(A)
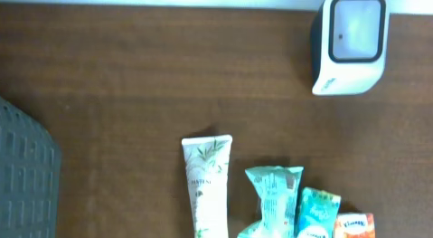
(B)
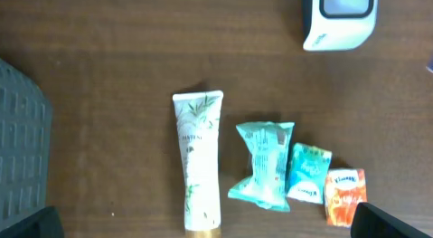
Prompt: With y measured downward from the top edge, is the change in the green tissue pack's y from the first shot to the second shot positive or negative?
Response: negative

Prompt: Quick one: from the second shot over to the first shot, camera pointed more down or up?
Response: up

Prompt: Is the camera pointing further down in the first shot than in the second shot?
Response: no

